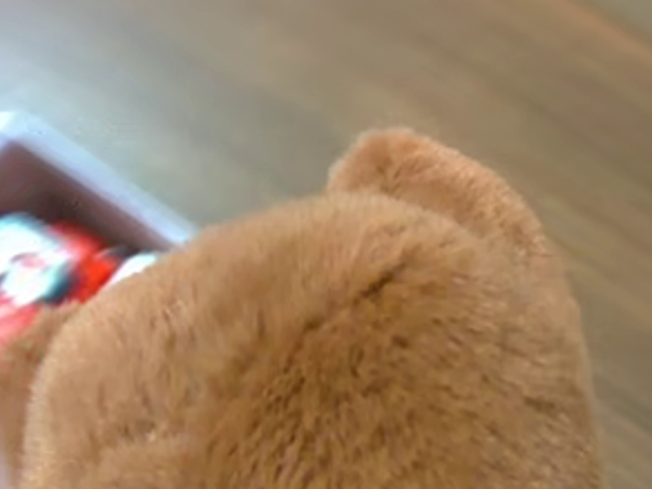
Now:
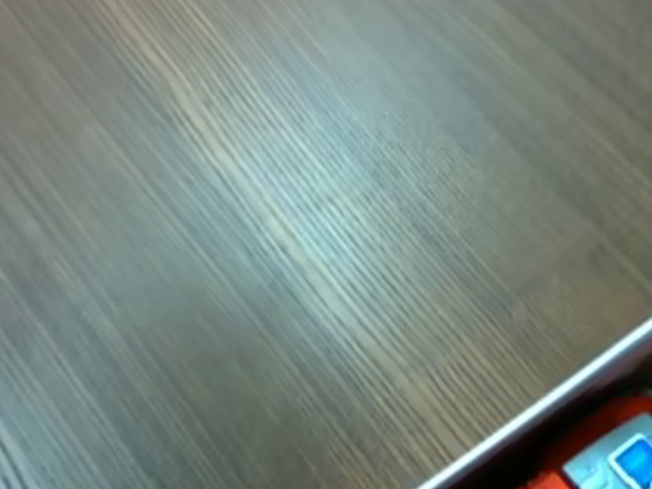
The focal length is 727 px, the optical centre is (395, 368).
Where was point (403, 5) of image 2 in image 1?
out of view
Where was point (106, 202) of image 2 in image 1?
out of view
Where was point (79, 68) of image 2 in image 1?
out of view
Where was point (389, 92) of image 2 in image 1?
out of view
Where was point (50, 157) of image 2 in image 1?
out of view
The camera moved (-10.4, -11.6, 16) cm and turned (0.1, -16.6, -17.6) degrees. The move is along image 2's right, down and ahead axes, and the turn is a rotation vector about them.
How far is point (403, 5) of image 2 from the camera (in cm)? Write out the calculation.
Same point in image 1: out of view, so can't triangulate
Depth by eye ≈ 30.5 cm
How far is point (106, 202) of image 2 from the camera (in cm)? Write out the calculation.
Same point in image 1: out of view, so can't triangulate
Depth by eye ≈ 28.8 cm
